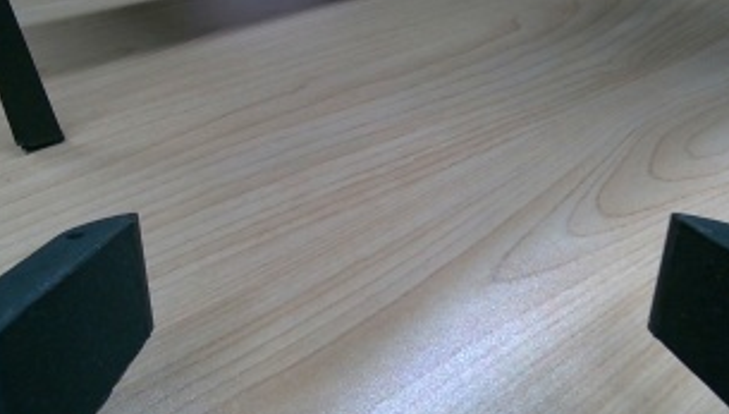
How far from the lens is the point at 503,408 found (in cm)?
16.6

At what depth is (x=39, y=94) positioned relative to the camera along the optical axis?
0.267 m

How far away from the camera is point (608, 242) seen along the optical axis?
22.4cm

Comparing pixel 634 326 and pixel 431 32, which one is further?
pixel 431 32

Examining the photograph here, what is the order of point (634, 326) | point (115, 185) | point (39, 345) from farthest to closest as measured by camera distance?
1. point (115, 185)
2. point (634, 326)
3. point (39, 345)

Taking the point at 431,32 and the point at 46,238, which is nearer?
the point at 46,238

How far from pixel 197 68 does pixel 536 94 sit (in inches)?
9.01

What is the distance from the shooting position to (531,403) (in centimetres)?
16.7

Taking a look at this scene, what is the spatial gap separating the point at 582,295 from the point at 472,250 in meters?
0.045

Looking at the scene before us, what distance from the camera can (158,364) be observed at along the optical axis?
0.177 metres

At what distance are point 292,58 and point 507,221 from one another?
21.1 centimetres

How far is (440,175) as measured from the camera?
0.261 m

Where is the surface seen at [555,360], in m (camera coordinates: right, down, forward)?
(0.065, 0.052, 0.179)

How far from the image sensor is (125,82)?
1.127ft

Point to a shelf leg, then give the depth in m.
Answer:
(1, 46), 0.247 m

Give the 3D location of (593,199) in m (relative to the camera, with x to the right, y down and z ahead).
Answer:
(0.107, -0.003, 0.245)

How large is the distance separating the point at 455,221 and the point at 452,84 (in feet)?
0.441

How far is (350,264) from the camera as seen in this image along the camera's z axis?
0.702 ft
